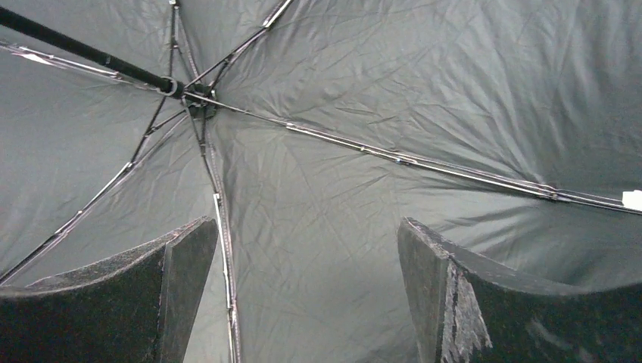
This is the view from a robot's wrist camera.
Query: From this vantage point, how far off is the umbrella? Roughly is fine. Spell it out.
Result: thirty-six centimetres
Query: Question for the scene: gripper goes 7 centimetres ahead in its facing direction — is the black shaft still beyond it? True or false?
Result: true
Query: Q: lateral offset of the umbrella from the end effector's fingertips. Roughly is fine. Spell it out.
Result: left one centimetre
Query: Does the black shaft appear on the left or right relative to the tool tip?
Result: left
